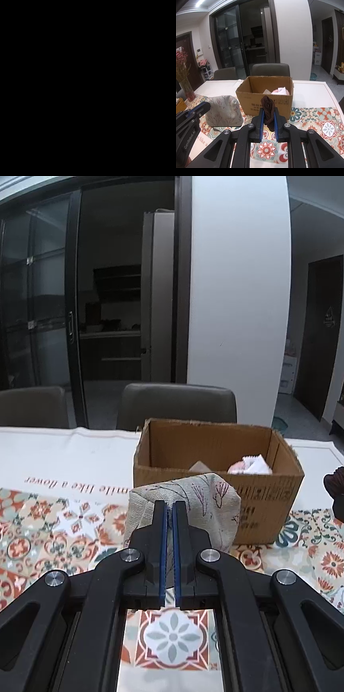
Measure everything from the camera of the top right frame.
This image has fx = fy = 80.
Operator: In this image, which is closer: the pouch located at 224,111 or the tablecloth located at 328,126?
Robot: It's the pouch.
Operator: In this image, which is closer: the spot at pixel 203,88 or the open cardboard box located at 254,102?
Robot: It's the open cardboard box located at 254,102.
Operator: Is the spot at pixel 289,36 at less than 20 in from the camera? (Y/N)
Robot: N.
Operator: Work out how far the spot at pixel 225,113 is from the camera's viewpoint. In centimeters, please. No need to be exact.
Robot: The depth is 16 cm.
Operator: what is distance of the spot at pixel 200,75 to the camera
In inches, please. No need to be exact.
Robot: Approximately 71 in.
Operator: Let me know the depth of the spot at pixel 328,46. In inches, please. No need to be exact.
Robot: The spot at pixel 328,46 sits about 71 in away.
